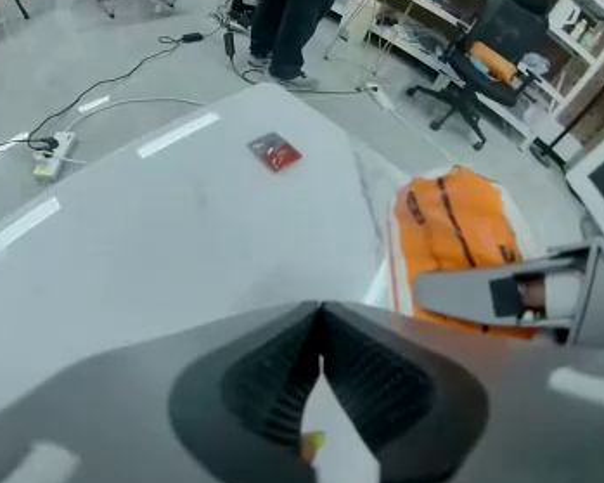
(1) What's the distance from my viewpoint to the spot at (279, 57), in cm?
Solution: 99.3 centimeters
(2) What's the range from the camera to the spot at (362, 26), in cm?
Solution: 169.7 centimeters
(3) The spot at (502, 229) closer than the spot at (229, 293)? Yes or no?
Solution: yes
